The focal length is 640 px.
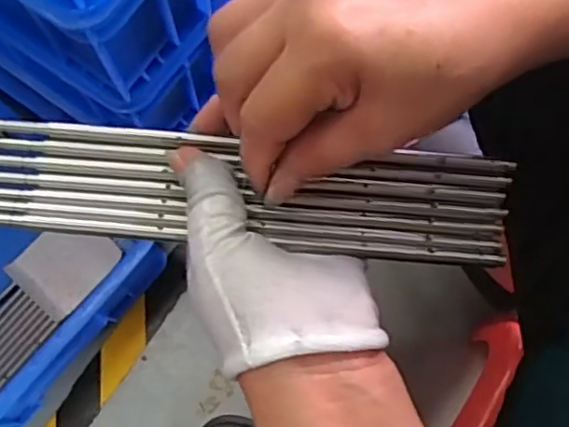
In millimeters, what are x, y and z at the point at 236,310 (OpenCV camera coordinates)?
(-19, 39, 255)

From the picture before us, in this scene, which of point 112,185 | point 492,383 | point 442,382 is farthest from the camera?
point 442,382

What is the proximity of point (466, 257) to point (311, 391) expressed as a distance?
109 millimetres

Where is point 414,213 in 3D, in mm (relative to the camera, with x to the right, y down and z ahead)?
(63, 0, 315)

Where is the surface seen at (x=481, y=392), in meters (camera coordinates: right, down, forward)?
(0.175, 0.159, 0.565)

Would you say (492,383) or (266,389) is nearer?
(266,389)

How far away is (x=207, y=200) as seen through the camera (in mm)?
277

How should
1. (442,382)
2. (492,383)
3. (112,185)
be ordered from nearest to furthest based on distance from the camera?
(112,185), (492,383), (442,382)

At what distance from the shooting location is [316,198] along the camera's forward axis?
31.1cm

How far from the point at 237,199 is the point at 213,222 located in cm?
1.7

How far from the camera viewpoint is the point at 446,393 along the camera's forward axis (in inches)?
26.24

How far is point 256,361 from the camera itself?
24.7 cm

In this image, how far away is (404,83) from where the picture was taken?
0.799 ft

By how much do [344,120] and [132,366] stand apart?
51.4 centimetres

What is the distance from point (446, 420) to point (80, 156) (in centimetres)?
49.5

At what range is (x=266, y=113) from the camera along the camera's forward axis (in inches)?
9.90

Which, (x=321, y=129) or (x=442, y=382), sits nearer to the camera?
(x=321, y=129)

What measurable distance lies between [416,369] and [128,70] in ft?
1.425

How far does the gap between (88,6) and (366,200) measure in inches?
7.02

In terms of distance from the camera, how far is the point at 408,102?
0.816ft

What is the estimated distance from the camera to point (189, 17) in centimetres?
45.0

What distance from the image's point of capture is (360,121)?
0.837ft

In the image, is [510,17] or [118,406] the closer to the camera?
[510,17]
